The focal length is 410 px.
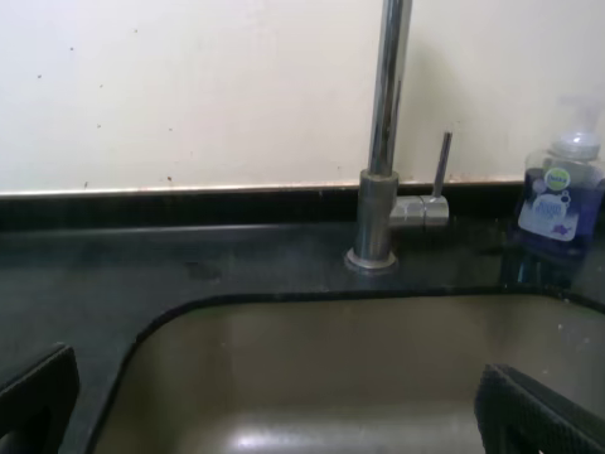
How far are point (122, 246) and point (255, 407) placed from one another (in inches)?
9.02

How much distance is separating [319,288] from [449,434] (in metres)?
0.214

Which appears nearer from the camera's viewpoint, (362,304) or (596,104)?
(362,304)

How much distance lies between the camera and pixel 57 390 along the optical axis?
0.280 feet

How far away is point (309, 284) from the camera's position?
390 millimetres

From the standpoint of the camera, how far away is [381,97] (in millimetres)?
357

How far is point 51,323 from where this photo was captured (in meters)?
0.347

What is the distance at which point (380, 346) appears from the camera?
1.332 ft

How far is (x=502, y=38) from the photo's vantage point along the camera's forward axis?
44.6 centimetres

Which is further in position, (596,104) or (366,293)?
(596,104)

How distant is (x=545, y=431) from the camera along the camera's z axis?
77 mm

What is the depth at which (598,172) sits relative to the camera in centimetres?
41.6

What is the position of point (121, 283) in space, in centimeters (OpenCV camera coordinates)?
(-18.0, 5.6, 39.9)

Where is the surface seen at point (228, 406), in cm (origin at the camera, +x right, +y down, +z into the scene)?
(-7.5, 18.3, 41.3)

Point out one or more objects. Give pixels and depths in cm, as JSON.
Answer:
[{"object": "faucet", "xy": [382, 139], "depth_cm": 36.9}, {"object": "blue soap bottle", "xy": [562, 189], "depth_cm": 42.5}]

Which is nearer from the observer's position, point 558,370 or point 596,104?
point 558,370

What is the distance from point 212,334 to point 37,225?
271mm

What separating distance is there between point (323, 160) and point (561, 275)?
26.6 centimetres
